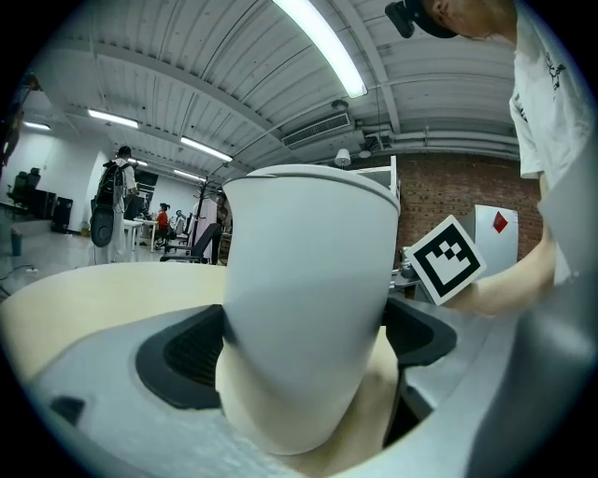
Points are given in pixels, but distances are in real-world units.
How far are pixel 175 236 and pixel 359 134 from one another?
189.89 inches

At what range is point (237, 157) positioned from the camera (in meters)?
3.38

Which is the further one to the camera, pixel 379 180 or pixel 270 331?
pixel 379 180

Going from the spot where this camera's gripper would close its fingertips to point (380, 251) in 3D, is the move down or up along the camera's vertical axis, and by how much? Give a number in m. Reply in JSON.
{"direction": "up", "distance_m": 0.045}

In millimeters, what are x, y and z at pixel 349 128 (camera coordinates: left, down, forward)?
(-673, -1578, 1667)

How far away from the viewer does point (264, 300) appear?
2.97 inches

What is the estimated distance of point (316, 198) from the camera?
0.07 metres

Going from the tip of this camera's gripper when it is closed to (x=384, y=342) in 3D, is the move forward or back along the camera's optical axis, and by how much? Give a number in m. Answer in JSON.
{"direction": "forward", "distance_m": 0.151}

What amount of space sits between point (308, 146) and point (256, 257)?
8.745 ft

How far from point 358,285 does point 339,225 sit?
0.119 ft

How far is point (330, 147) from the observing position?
2.11 metres

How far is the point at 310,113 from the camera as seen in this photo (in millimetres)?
1754

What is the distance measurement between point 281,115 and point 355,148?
1.33 metres

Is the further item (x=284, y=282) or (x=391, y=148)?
(x=391, y=148)

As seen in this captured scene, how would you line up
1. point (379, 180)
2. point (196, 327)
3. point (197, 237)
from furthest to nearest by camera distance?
point (197, 237), point (379, 180), point (196, 327)

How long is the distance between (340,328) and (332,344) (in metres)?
0.01

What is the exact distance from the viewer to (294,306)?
7.4 centimetres

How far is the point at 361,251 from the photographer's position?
0.08m

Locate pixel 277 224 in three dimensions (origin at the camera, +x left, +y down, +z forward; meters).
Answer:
(0.014, -0.007, 0.075)

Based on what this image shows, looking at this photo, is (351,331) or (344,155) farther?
(344,155)

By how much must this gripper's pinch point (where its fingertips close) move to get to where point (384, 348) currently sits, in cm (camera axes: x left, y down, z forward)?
(-17.1, 19.0, 12.8)

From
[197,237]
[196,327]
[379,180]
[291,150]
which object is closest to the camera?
[196,327]

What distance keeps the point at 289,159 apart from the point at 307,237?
12.258 feet

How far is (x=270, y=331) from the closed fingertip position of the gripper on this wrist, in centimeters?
4.4

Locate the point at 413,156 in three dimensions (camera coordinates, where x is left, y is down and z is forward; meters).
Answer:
(-1.668, -1.240, 1.630)

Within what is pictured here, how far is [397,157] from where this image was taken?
1783mm

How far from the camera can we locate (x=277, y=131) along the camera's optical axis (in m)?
2.21
